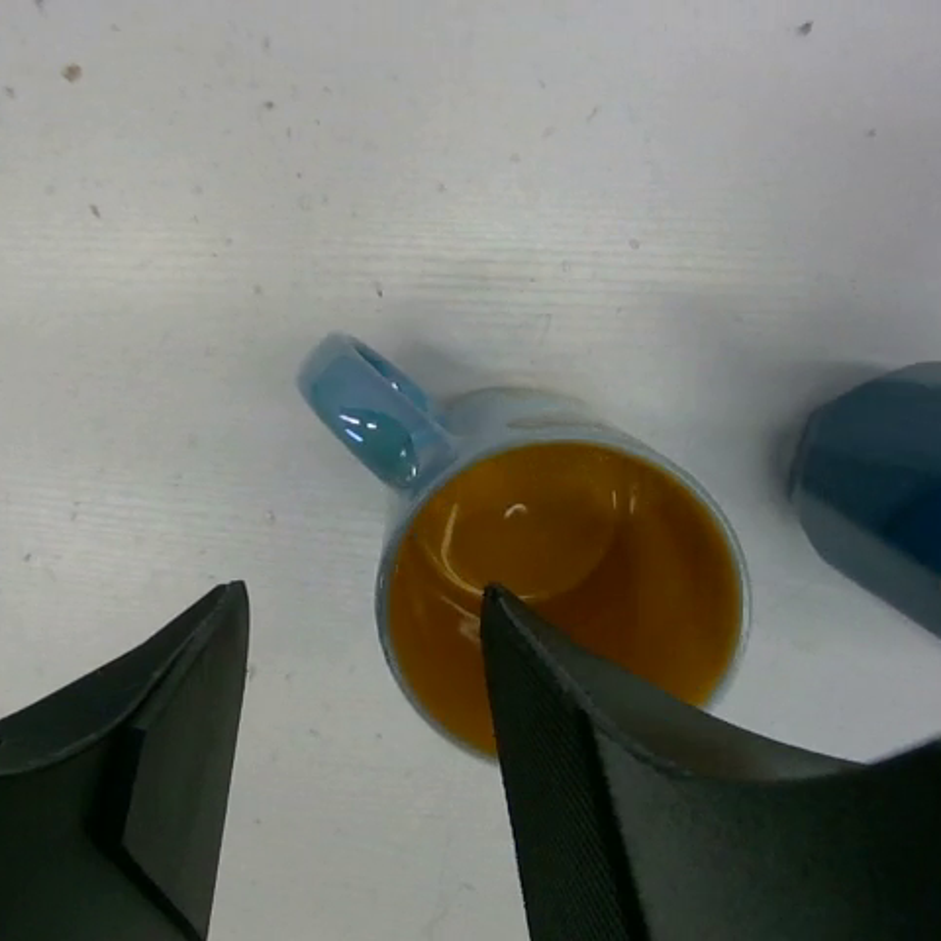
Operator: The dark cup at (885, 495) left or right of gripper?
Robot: right
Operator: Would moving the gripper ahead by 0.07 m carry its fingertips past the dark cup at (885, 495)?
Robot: yes
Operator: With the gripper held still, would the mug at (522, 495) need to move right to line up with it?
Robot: no
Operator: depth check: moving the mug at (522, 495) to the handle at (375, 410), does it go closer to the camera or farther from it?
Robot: closer
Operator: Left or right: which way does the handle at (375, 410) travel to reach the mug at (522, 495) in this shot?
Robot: right
